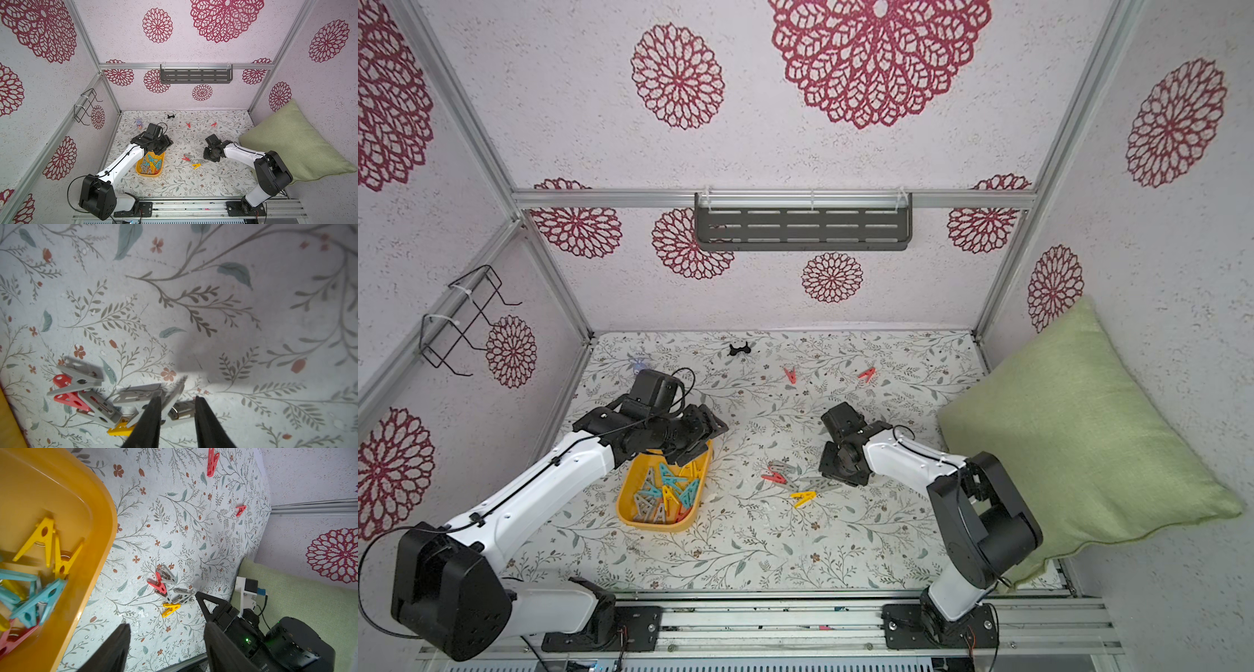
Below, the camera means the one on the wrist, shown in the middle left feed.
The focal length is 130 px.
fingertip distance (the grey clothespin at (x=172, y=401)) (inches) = 0.8
